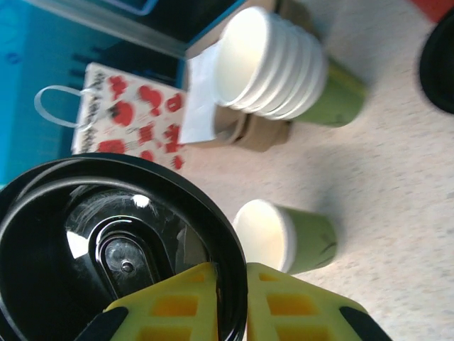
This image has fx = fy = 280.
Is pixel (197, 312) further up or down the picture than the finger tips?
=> down
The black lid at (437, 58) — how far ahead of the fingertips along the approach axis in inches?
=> 6.7 in
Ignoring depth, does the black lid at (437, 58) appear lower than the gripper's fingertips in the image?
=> no
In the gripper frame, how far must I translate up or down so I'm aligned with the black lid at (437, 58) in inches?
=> up: 2.3 in
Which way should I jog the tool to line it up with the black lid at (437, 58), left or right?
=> right
